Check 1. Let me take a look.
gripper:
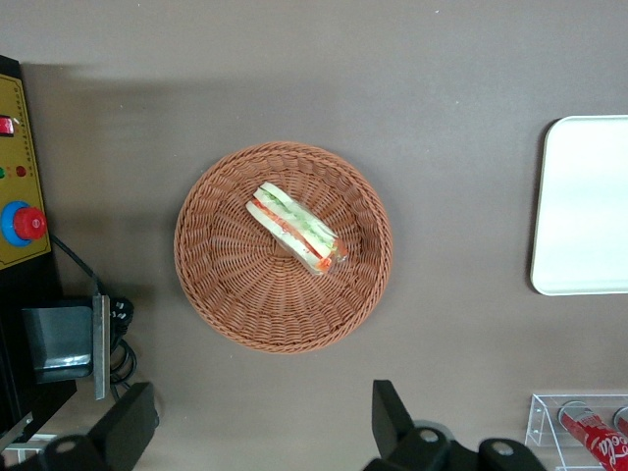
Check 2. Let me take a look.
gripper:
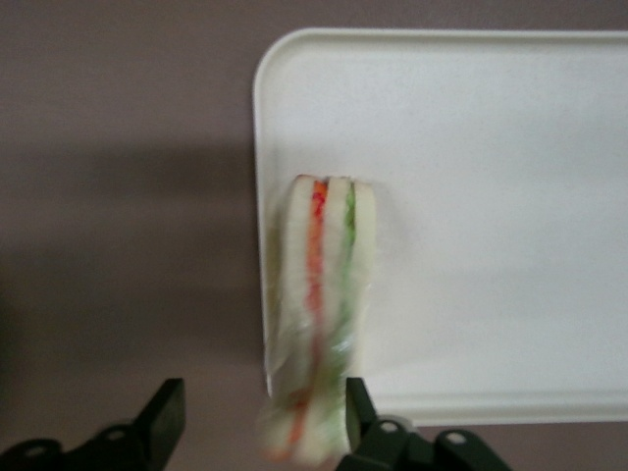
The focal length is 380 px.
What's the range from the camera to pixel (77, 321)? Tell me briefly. 10.6 in from the camera.
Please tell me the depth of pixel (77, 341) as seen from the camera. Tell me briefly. Roughly 10.7 in.
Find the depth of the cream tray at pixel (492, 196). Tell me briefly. Maybe 9.9 in.
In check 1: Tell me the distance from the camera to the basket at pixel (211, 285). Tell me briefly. Its depth is about 21.5 in.
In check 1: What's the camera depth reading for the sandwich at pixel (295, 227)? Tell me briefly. 18.0 in or so.
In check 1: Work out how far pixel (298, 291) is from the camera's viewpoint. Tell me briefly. Around 22.1 in.
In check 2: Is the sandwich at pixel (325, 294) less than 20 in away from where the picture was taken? yes
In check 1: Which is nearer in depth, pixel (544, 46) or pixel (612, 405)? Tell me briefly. That would be pixel (544, 46).
